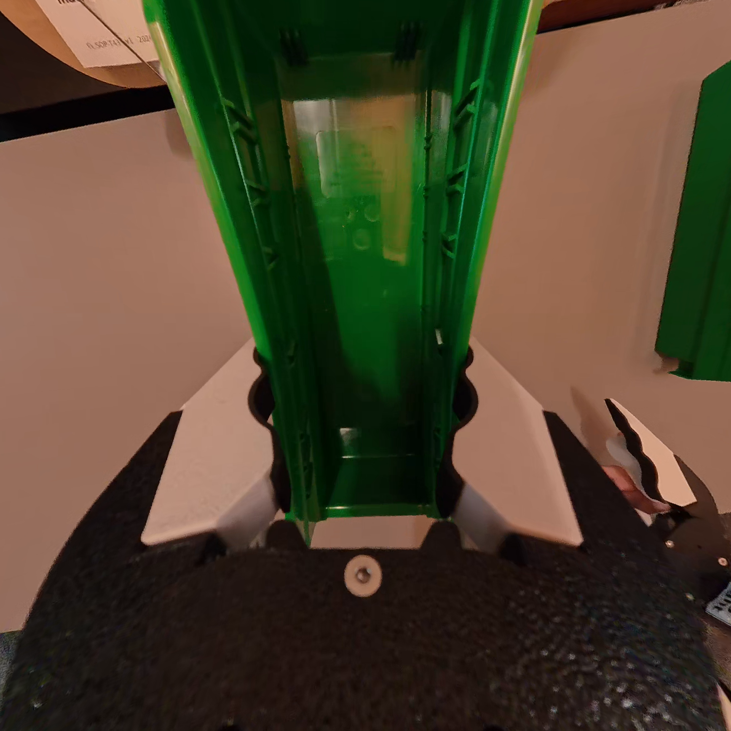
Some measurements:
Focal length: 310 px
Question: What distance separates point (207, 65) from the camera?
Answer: 9.4cm

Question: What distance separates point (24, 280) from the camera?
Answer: 32.0cm

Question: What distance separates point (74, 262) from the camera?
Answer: 31.7cm

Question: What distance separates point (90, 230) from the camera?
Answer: 31.0cm

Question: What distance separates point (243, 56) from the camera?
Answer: 11.4cm

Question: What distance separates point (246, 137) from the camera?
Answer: 11.3cm

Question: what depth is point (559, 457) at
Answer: 7.5cm

